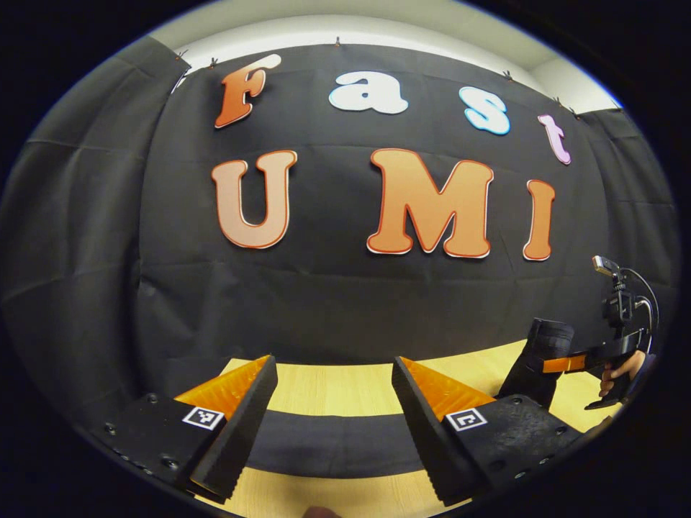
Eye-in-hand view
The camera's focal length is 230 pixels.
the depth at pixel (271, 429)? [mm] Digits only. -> 306
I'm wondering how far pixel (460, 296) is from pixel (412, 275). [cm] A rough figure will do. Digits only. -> 19
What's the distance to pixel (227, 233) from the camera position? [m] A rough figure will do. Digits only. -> 0.54
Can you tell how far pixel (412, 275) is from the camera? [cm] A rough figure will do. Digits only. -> 60
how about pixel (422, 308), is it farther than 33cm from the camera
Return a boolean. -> True
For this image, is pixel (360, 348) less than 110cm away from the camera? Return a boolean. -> True
